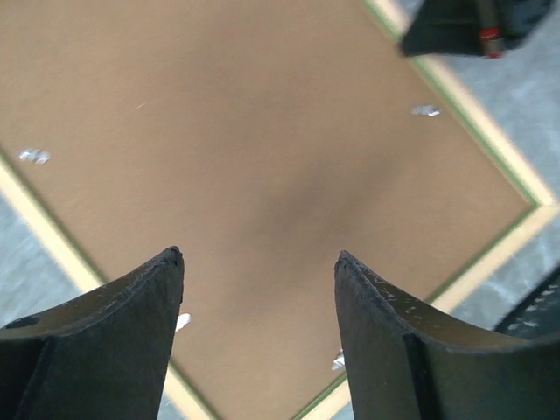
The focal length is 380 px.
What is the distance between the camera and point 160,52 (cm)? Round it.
31

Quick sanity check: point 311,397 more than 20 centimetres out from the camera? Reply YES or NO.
YES

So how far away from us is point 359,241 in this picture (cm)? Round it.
31

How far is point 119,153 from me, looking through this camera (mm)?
302

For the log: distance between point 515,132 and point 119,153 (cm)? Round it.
34

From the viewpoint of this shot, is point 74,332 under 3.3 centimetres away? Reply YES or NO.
NO

